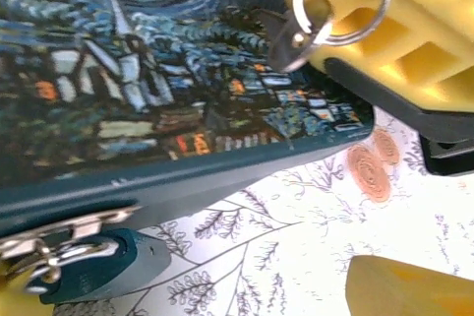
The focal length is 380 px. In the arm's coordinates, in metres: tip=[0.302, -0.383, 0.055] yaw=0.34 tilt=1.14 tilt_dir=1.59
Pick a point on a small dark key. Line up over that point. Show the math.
Small dark key: pixel (290, 45)
Going straight down, the gripper lands at: (133, 299)
Error right in the picture ≈ -0.013 m, after correcting for the viewing angle (in raw pixels, the point is right of the landing spot)
Error up in the picture ≈ 0.029 m
Picture right, in the arm's axes = (cos(yaw), sin(yaw)) = (cos(0.34), sin(0.34)) = (0.943, 0.333)
Picture up, in the arm's axes = (-sin(yaw), cos(yaw)) = (-0.333, 0.943)
Move = error right × picture right + error up × picture up = -0.013 × (0.943, 0.333) + 0.029 × (-0.333, 0.943) = (-0.022, 0.023) m
New position = tip + move = (0.302, -0.383) + (-0.022, 0.023) = (0.280, -0.360) m
Distance to move = √((-0.022)² + 0.023²) = 0.032 m
Lined up before the move (within 0.02 m)? 0.032 ≥ 0.02, so no
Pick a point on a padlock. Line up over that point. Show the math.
Padlock: pixel (107, 263)
Going straight down, the gripper lands at: (133, 299)
Error right in the picture ≈ -0.021 m
Error up in the picture ≈ 0.002 m
Picture right, in the arm's axes = (cos(yaw), sin(yaw)) = (cos(0.34), sin(0.34)) = (0.943, 0.333)
Picture up, in the arm's axes = (-sin(yaw), cos(yaw)) = (-0.333, 0.943)
Move = error right × picture right + error up × picture up = -0.021 × (0.943, 0.333) + 0.002 × (-0.333, 0.943) = (-0.020, -0.005) m
New position = tip + move = (0.302, -0.383) + (-0.020, -0.005) = (0.282, -0.388) m
Distance to move = √((-0.020)² + (-0.005)²) = 0.021 m
Lined up before the move (within 0.02 m)? 0.021 ≥ 0.02, so no
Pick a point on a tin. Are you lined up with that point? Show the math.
Tin: pixel (121, 45)
Going straight down, the gripper lands at: (133, 299)
Error right in the picture ≈ -0.042 m
Error up in the picture ≈ 0.020 m
Picture right, in the arm's axes = (cos(yaw), sin(yaw)) = (cos(0.34), sin(0.34)) = (0.943, 0.333)
Picture up, in the arm's axes = (-sin(yaw), cos(yaw)) = (-0.333, 0.943)
Move = error right × picture right + error up × picture up = -0.042 × (0.943, 0.333) + 0.020 × (-0.333, 0.943) = (-0.046, 0.005) m
New position = tip + move = (0.302, -0.383) + (-0.046, 0.005) = (0.256, -0.378) m
Distance to move = √((-0.046)² + 0.005²) = 0.046 m
Lined up (within 0.02 m)? 0.046 ≥ 0.02, so no
